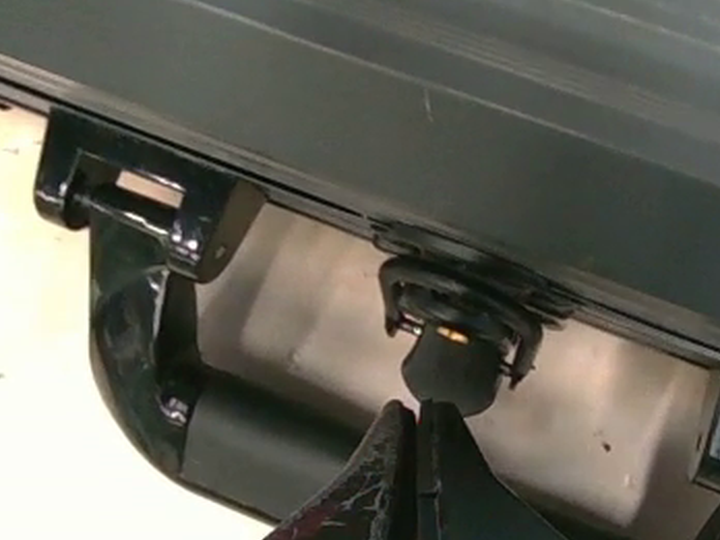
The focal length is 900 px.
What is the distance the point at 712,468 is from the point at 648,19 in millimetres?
75

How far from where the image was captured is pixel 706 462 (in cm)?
13.2

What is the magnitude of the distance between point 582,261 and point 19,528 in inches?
6.21

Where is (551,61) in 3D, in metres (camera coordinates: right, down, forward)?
(0.019, -0.021, 0.089)

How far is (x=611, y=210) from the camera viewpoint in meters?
0.09

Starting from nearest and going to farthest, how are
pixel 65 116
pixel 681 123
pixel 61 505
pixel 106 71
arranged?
pixel 681 123 → pixel 106 71 → pixel 65 116 → pixel 61 505

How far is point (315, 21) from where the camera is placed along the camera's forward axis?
9.5 centimetres

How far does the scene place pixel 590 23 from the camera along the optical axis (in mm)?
89

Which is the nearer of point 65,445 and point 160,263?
point 160,263

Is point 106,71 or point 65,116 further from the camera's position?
point 65,116

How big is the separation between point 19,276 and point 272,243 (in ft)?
0.19

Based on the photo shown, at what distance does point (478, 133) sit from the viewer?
91mm

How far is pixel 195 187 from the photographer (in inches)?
6.04

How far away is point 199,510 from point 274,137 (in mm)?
116

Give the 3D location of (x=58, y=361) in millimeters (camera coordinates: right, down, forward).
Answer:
(-66, 20, 205)

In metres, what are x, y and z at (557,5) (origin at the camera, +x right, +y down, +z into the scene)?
(0.020, -0.027, 0.090)

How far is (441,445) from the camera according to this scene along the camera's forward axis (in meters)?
0.12

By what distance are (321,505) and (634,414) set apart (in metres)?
0.10

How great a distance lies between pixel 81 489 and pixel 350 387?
0.06 m

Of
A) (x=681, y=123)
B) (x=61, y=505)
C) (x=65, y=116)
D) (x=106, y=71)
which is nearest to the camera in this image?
(x=681, y=123)

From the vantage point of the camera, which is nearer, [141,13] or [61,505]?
[141,13]

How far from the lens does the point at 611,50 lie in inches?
3.46

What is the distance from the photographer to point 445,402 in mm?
139
